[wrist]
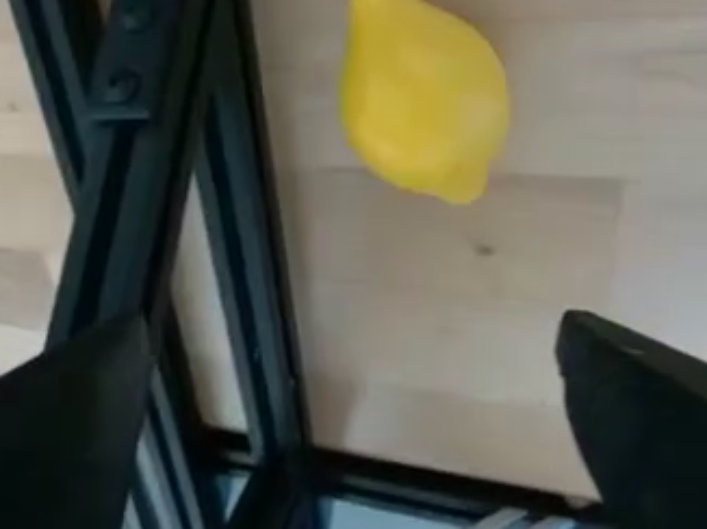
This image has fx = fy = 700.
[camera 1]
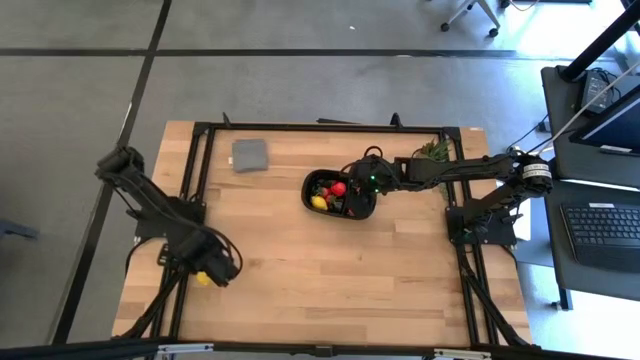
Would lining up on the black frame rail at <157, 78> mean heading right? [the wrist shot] No.
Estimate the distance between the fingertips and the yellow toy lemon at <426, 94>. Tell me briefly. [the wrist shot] 3.4 inches away.
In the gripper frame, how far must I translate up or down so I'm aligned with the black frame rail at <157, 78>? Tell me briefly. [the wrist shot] Shift 1.1 inches up to line up.
